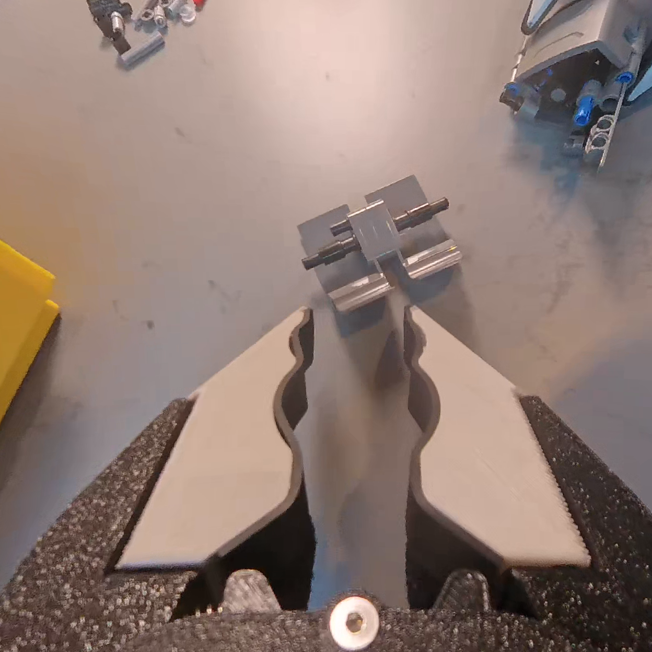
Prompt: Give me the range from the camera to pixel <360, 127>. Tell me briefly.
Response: Approximately 20.3 cm.

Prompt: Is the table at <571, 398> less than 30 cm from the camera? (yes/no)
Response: yes

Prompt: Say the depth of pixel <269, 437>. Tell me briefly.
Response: Roughly 8.5 cm.

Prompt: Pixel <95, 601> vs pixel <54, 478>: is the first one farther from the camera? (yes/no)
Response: no

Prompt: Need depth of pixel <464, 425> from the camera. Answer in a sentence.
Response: Pixel <464, 425> sits about 8.4 cm away.

